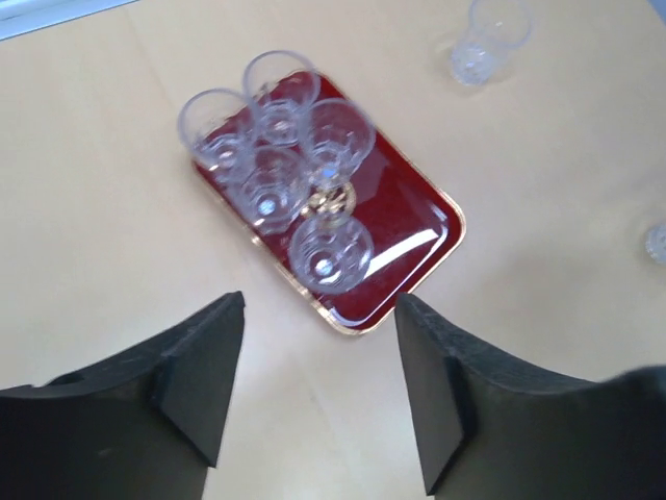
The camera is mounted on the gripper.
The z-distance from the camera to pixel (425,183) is 403mm.
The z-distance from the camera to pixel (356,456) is 349mm.
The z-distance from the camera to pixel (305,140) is 396mm.
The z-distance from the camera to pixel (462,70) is 446mm.
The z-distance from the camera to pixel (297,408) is 352mm.
